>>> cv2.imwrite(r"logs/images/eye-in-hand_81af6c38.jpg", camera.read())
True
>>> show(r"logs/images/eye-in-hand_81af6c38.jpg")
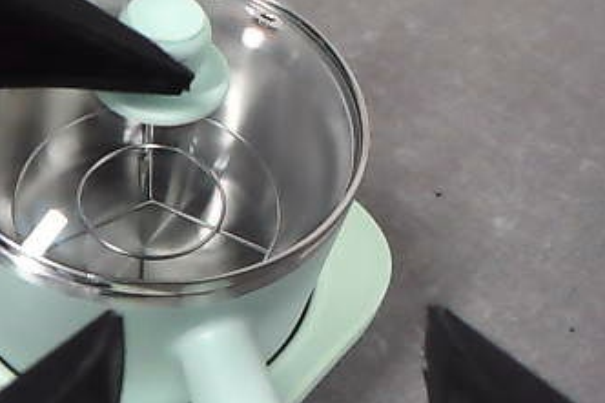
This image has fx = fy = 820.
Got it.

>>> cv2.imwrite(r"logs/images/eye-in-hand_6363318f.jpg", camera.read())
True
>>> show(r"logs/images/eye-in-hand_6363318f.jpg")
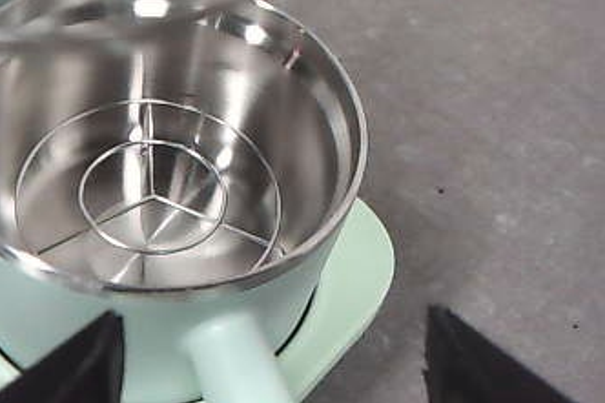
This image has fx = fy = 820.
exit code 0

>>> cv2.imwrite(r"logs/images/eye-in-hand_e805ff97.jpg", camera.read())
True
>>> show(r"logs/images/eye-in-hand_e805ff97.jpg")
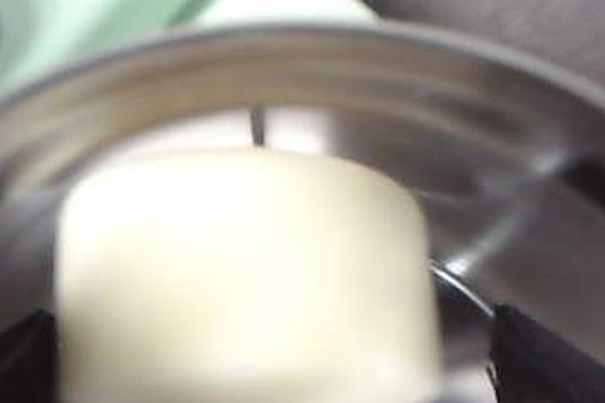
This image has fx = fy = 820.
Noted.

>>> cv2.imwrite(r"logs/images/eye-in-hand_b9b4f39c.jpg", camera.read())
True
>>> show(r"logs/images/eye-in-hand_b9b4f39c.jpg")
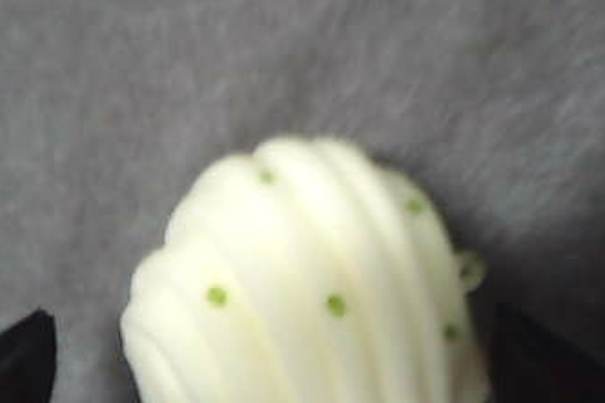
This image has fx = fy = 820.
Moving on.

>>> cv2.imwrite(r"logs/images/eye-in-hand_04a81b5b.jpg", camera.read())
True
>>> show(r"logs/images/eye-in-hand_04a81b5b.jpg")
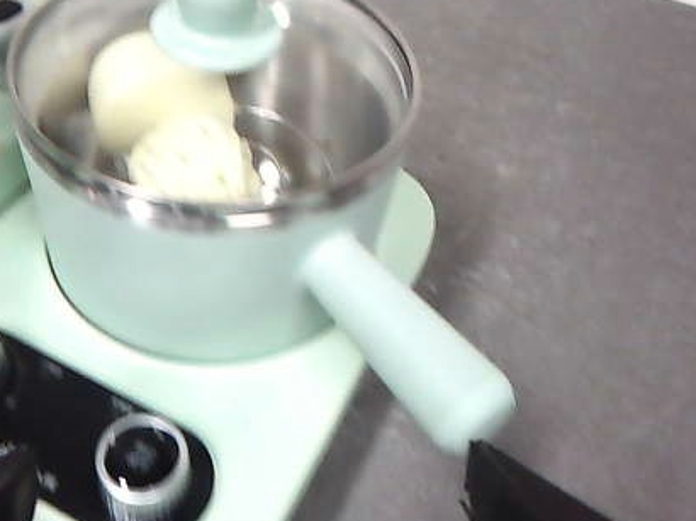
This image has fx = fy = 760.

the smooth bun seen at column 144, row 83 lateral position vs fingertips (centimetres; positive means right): -4.5
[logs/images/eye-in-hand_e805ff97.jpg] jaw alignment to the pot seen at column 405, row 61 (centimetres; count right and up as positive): (1.6, 4.3)
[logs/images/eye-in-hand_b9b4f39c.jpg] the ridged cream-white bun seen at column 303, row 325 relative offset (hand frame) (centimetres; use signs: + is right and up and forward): (0.3, 0.9, -1.1)
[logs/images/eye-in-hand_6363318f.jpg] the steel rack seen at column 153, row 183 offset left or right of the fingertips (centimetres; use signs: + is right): -5.3
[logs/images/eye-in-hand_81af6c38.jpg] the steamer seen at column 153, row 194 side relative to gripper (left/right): left
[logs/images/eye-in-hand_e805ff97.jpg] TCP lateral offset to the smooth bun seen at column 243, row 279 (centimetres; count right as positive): -0.5
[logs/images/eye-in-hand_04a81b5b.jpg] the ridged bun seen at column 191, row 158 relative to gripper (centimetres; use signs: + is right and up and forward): (-2.4, 1.1, 19.1)
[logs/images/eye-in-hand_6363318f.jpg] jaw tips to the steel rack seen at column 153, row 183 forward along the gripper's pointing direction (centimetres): 22.3
